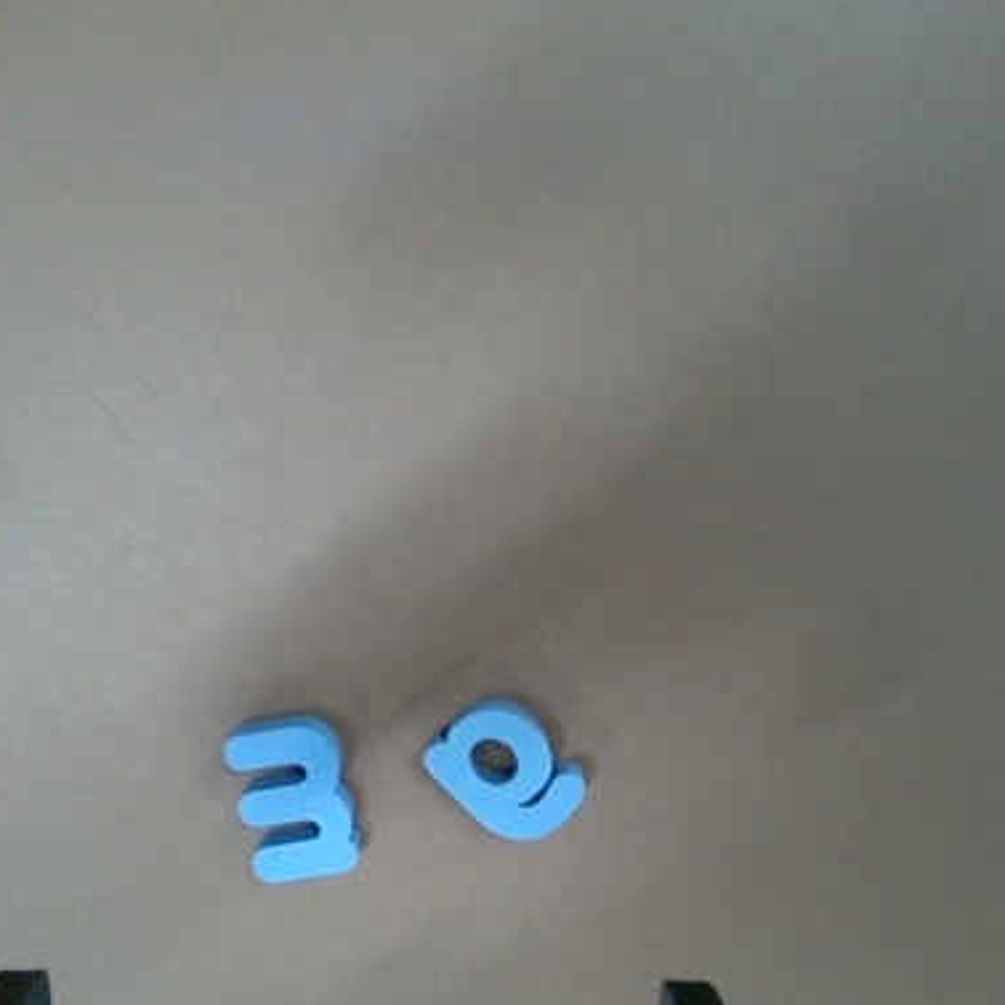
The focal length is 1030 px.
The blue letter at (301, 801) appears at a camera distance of 22.8 centimetres.
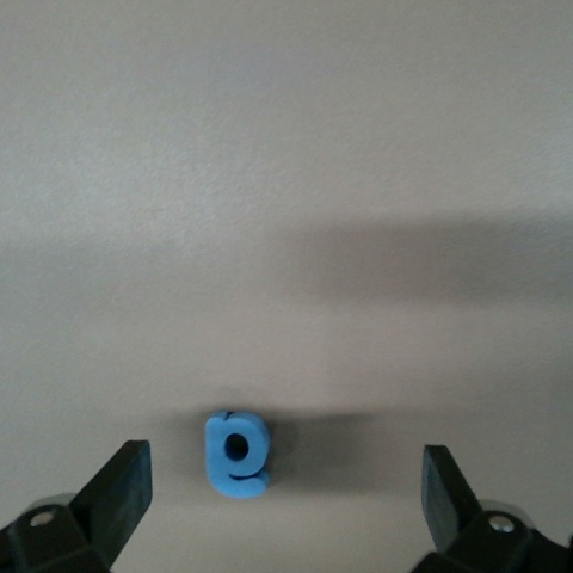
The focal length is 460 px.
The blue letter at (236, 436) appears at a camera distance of 18.1 centimetres.
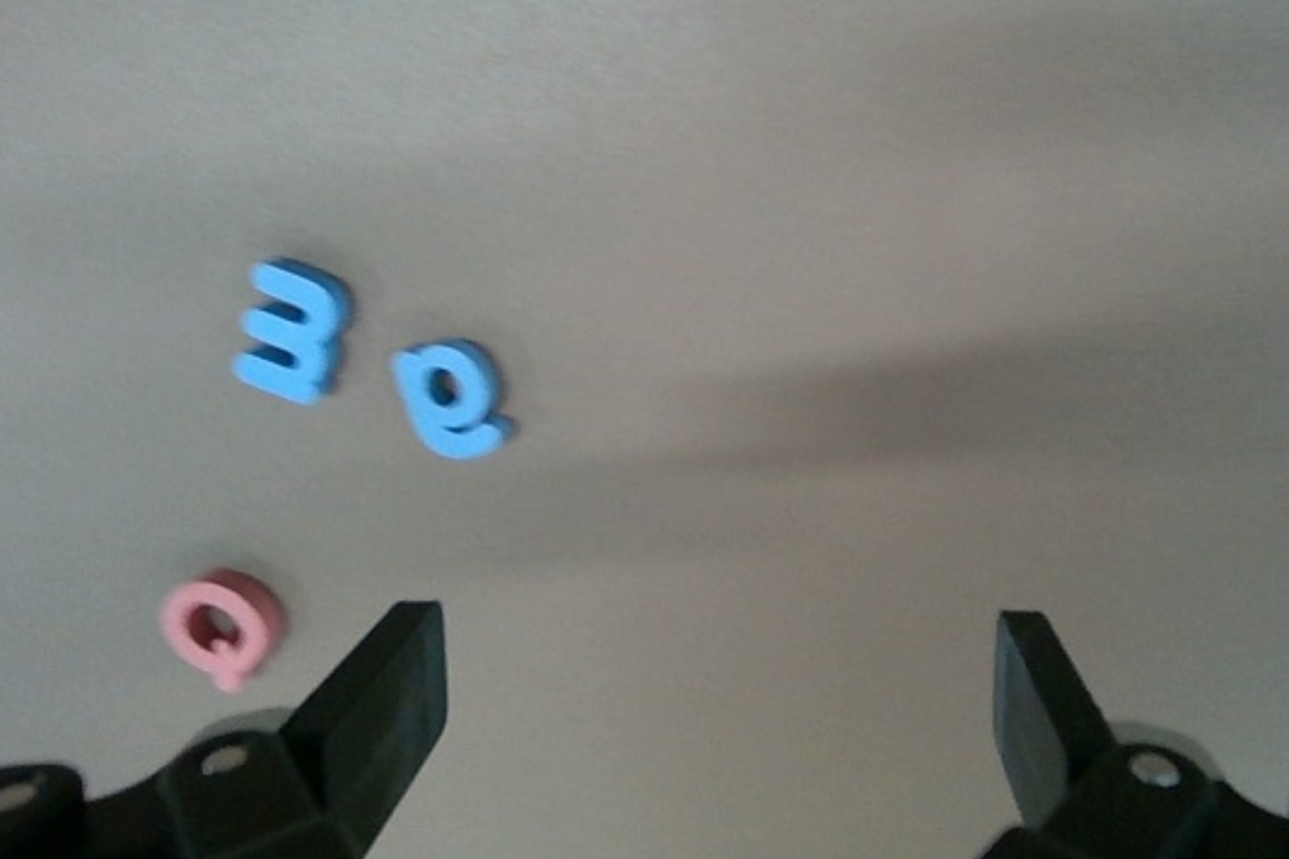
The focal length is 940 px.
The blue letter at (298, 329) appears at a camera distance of 25.2 centimetres.
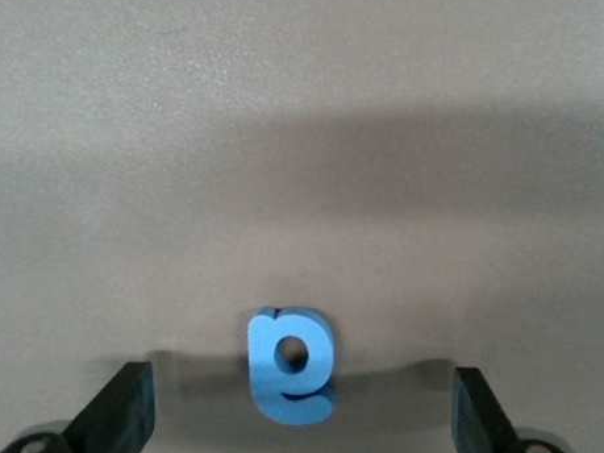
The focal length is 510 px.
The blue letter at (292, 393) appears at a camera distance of 14.3 centimetres.
